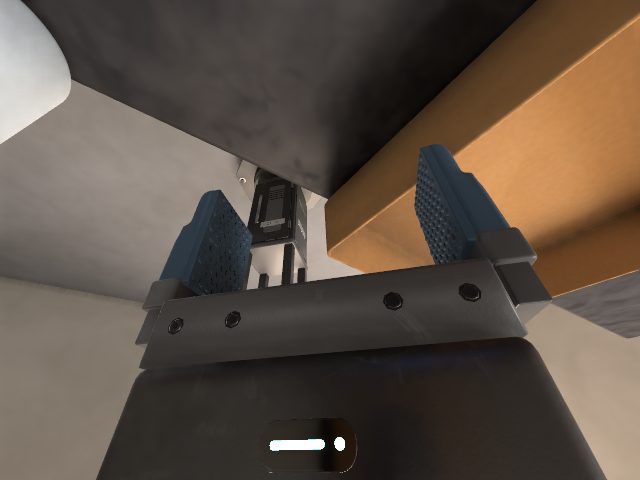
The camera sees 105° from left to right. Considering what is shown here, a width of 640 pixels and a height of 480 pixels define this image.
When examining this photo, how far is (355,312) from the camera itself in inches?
2.44

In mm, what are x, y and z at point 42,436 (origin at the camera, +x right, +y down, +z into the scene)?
(-1557, 1102, 1393)

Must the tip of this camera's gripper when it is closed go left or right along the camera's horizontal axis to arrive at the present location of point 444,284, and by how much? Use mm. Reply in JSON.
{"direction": "right", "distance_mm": 29}

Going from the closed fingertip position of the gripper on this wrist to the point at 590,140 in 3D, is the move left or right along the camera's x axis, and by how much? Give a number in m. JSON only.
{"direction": "right", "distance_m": 0.207}

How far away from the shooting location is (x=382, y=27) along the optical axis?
5.45 inches

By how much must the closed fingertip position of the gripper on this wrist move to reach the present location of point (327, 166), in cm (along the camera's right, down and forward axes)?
(0.5, -4.0, 7.8)

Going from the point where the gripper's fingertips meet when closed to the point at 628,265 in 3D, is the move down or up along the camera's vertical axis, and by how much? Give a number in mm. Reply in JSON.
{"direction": "down", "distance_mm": 46}

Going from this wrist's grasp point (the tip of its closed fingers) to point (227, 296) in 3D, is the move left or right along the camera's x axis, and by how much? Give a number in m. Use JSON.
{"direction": "left", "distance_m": 0.029}

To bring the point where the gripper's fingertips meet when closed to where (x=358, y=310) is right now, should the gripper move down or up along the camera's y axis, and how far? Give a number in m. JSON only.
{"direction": "down", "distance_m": 0.039}

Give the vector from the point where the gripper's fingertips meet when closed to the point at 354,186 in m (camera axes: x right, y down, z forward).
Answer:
(0.027, -0.022, 0.072)

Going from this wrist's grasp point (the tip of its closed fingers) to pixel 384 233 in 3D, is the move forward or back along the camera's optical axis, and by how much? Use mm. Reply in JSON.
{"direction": "forward", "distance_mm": 140}

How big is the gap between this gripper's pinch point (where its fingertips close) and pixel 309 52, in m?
0.091

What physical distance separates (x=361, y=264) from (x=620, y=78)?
0.687 ft

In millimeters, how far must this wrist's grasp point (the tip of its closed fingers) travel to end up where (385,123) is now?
93

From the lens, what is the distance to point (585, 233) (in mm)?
274

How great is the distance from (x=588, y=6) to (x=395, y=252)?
212 mm

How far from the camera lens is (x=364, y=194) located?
186mm

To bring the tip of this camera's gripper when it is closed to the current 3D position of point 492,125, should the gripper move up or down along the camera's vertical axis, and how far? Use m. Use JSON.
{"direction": "up", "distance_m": 0.035}

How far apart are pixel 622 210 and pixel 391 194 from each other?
0.907 feet

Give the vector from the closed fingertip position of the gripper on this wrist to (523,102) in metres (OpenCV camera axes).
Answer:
(0.092, -0.042, -0.015)
